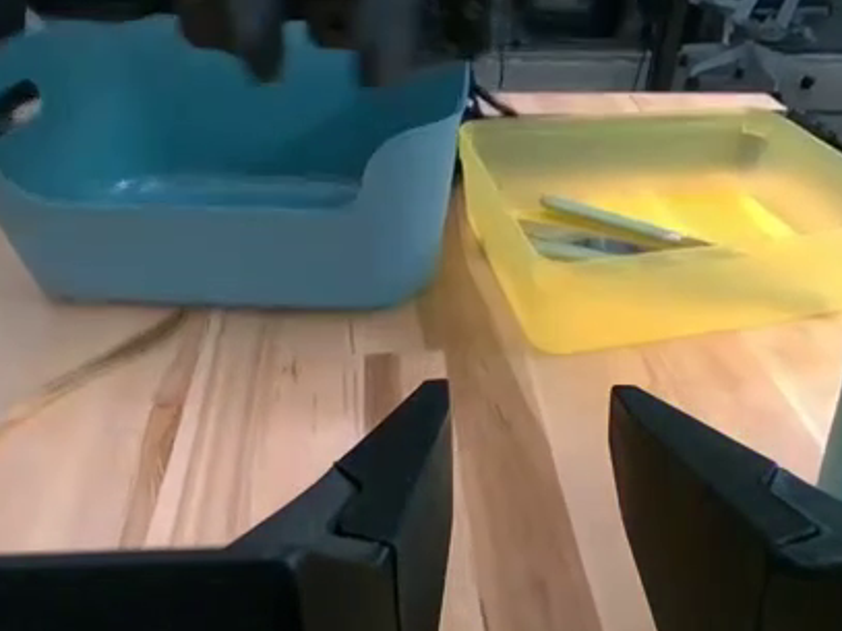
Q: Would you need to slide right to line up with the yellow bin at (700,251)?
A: yes
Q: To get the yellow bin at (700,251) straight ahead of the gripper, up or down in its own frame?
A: Move the gripper down.
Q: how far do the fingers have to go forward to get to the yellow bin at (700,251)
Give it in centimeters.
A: Something like 24.5 centimeters.
